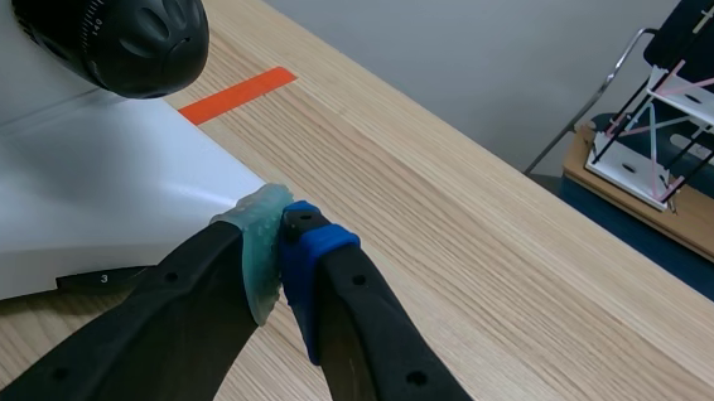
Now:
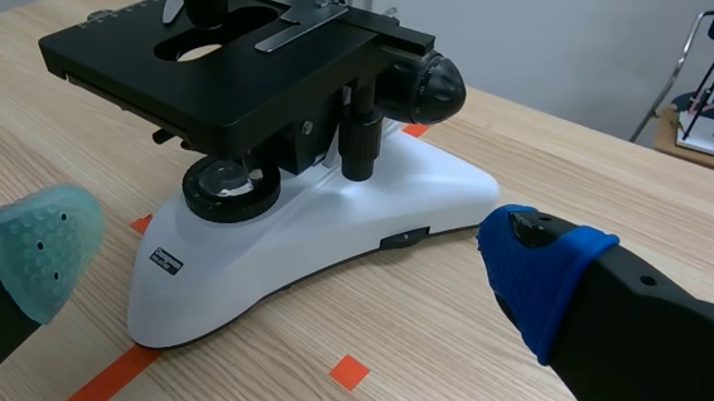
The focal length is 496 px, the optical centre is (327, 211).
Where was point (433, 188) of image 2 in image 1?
[164, 204]
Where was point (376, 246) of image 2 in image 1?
[52, 287]
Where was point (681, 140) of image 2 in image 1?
[591, 164]
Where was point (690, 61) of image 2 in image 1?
[619, 79]
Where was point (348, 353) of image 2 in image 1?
out of view
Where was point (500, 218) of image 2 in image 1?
on the gripper
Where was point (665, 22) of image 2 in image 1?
[605, 31]
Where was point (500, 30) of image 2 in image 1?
[435, 0]
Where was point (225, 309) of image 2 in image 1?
out of view
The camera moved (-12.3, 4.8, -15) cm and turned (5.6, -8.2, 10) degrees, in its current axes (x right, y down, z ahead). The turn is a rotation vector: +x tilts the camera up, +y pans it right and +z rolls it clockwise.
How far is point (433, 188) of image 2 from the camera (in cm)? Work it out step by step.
Same point in image 1: (164, 204)
Lens distortion: small
Corrected for the turn = (164, 204) rotated by (-5.6, 8.2, -10) degrees = (244, 273)
Disparity in x = 244 - 433 = -189 px
Pixels from centre = 244 - 327 = -83 px
Depth = (focal length * move right - pixels from centre * move ahead) / disparity = (496 * (-12.3) - (-83) * (-15)) / (-189) = (-6100.8 - 1245) / (-189) = -7345.8 / (-189) = 38.9 cm
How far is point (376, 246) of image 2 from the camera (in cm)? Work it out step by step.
Same point in image 1: (52, 287)
Lens distortion: small
Corrected for the turn = (52, 287) rotated by (-5.6, 8.2, -10) degrees = (153, 370)
Disparity in x = 153 - 376 = -223 px
Pixels from centre = 153 - 327 = -174 px
Depth = (focal length * move right - pixels from centre * move ahead) / disparity = (496 * (-12.3) - (-174) * (-15)) / (-223) = (-6100.8 - 2610) / (-223) = -8710.8 / (-223) = 39.1 cm
